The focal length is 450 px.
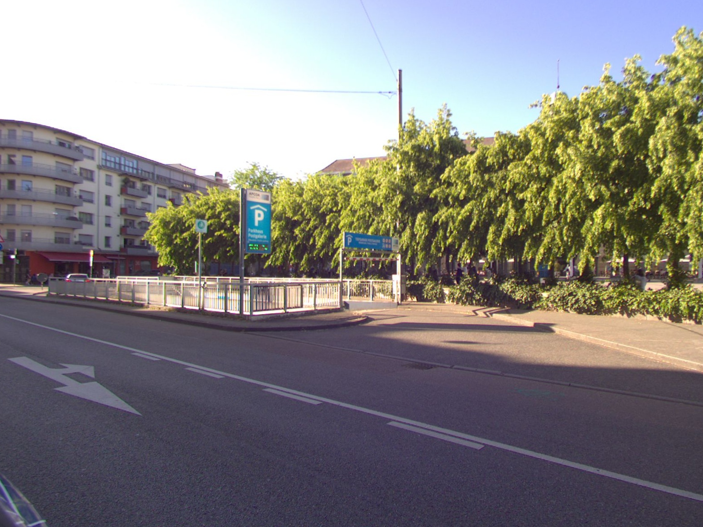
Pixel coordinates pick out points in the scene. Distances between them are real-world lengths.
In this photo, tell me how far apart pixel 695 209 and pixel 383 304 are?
467 inches

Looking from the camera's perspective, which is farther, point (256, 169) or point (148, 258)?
point (148, 258)

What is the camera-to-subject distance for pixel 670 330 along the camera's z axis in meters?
10.7

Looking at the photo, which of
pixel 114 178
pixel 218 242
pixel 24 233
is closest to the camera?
pixel 218 242

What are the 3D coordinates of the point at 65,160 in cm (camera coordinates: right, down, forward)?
(-3557, -1242, 5619)

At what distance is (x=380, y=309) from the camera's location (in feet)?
65.2

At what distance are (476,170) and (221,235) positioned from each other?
20.8m

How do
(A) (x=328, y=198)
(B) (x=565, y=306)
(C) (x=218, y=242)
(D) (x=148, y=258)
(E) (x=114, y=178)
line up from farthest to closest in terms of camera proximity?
(D) (x=148, y=258) → (E) (x=114, y=178) → (C) (x=218, y=242) → (A) (x=328, y=198) → (B) (x=565, y=306)

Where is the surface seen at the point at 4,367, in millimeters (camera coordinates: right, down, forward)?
(-5393, 1572, 7065)

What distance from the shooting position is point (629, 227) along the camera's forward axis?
1238 centimetres

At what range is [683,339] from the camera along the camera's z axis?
953cm

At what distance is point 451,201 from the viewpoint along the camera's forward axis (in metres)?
18.4

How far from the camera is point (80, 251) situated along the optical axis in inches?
2238

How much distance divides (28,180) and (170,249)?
3090 centimetres

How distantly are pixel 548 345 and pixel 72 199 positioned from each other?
62.7 m

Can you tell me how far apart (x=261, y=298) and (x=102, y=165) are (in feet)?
193

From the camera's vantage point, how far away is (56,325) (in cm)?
1308

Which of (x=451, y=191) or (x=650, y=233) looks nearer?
(x=650, y=233)

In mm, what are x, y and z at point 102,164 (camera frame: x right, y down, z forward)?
(-33945, -13157, 61666)

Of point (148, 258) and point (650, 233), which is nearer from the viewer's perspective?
point (650, 233)

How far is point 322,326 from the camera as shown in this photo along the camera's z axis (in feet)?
40.3

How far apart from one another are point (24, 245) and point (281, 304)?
51.0m

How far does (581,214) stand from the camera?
14061 millimetres
